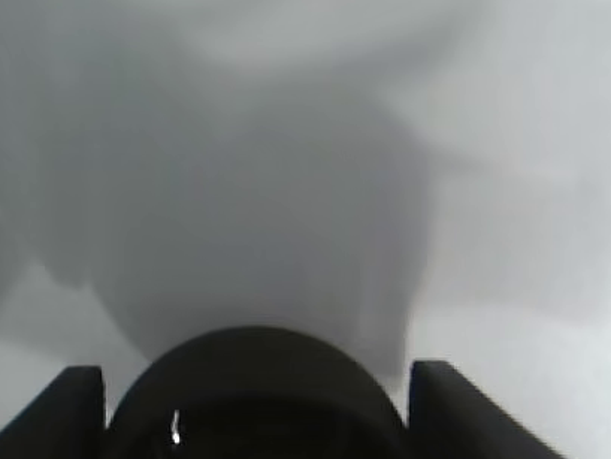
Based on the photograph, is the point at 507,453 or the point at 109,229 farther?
the point at 109,229

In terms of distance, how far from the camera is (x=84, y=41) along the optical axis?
119 millimetres

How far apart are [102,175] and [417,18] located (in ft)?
0.194

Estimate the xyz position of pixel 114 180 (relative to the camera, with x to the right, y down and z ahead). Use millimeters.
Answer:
(-34, -9, 130)

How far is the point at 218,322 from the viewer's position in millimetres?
140

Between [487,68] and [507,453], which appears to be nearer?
[507,453]

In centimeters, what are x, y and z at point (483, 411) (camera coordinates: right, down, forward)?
(2.2, 2.3, 9.9)

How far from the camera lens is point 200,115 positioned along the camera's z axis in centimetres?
12.4

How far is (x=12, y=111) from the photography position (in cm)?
12.5

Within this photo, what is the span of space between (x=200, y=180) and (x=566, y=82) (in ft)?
0.198

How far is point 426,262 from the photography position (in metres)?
0.132

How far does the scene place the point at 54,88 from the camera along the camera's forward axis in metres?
0.123

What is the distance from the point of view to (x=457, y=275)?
133 mm

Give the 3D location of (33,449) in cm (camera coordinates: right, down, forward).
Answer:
(-3.2, 2.6, 8.7)

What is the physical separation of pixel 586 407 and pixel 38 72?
11.3 centimetres

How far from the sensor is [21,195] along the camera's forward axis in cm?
13.1

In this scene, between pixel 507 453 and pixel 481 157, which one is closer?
pixel 507 453

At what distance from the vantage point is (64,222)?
133 millimetres

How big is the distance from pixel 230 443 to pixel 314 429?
0.051ft

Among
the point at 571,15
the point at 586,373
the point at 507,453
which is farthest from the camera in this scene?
the point at 586,373

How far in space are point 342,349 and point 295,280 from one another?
0.017 m

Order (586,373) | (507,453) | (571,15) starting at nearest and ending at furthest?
(507,453)
(571,15)
(586,373)
